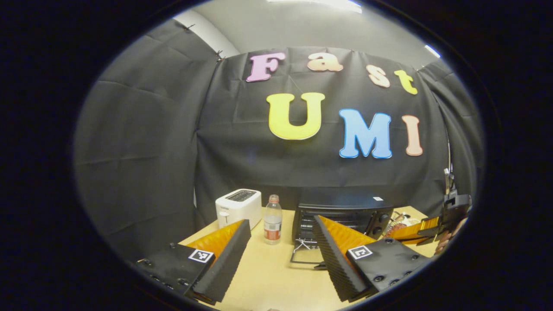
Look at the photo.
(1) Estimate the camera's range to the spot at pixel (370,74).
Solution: 64.8 centimeters
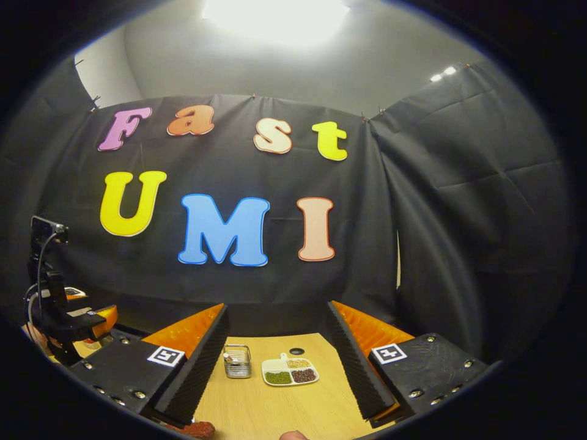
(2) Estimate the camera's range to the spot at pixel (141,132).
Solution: 63.6 centimeters
